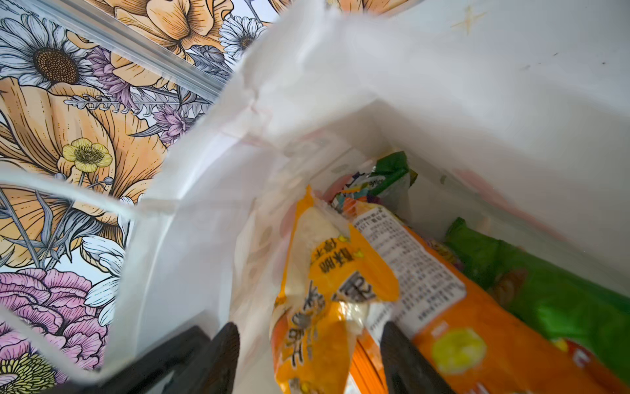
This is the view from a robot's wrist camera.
If the image were displayed upside down on a monitor, which of the large orange packet at (491, 356) or the small packet at (338, 275) would a viewer see further up the screen?

The large orange packet

Should a gripper that must stay clear of the large orange packet at (491, 356) avoid moving right from the small packet at (338, 275), as seen by the camera?

Yes

Using the usual image convention with the origin at the top-left corner, which has a smaller row index: the small packet at (338, 275) or the large orange packet at (491, 356)?

The small packet

